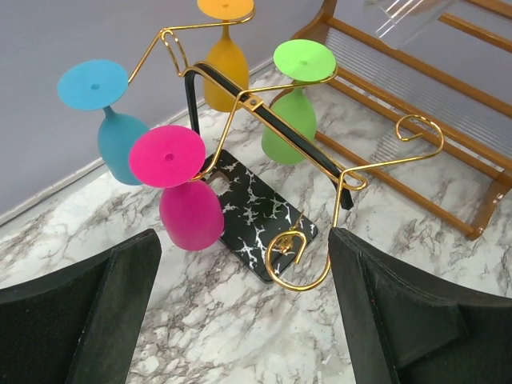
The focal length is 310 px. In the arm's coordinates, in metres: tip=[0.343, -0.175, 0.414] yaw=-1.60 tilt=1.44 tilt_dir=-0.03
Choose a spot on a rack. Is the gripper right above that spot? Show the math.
Rack: pixel (241, 99)
Spot straight below the gripper: (240, 346)
Offset right in the picture: about -0.005 m
Offset up in the picture: about 0.221 m
Picture right, in the arm's axes = (cos(yaw), sin(yaw)) = (cos(-1.60), sin(-1.60)) = (-0.029, -1.000)
Picture up, in the arm's axes = (-sin(yaw), cos(yaw)) = (1.000, -0.029)
Move = offset right * picture right + offset up * picture up = -0.005 * (-0.029, -1.000) + 0.221 * (1.000, -0.029) = (0.221, -0.001) m
Goal = tip + move = (0.343, -0.175) + (0.221, -0.001) = (0.564, -0.176) m
Distance to move = sqrt(0.221^2 + (-0.001)^2) = 0.221 m
Lined up (within 0.02 m)? 0.221 >= 0.02, so no
